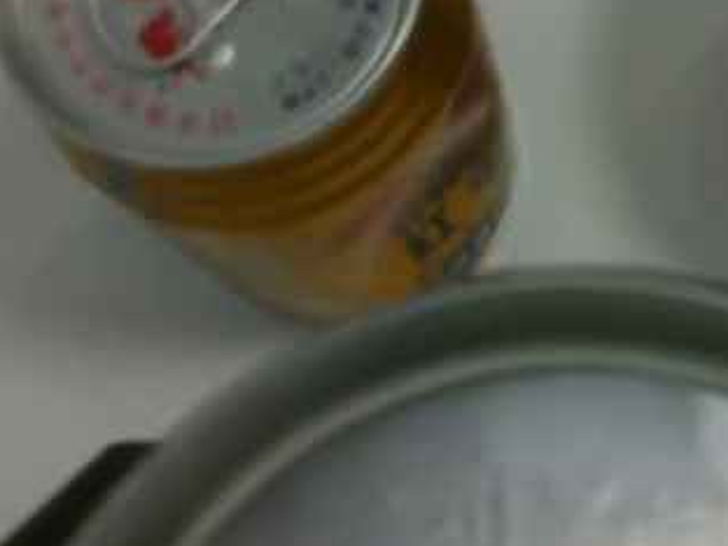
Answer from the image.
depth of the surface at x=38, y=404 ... 235 mm
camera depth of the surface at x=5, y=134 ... 251 mm
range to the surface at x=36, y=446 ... 233 mm
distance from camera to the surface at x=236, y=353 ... 233 mm
